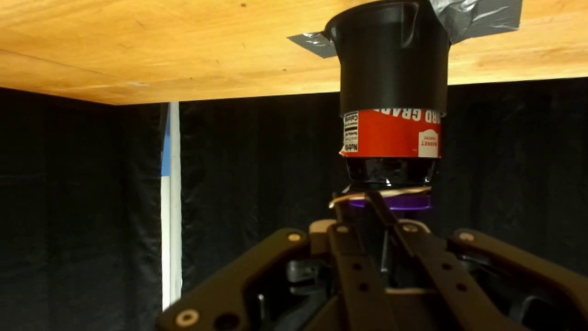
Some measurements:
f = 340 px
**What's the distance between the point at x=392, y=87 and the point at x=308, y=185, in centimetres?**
Straight line: 58.9 cm.

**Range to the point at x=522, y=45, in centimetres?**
I'd estimate 29.8 cm.

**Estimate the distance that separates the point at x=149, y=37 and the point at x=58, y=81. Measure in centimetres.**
About 27.8 cm, straight-line.

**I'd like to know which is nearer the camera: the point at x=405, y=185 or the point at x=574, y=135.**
Should be the point at x=405, y=185.

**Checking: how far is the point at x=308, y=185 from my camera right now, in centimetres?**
I'd say 81.0 cm.

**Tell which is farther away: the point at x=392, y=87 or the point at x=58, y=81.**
The point at x=58, y=81.

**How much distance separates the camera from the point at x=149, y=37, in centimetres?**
Depth: 29.1 cm.

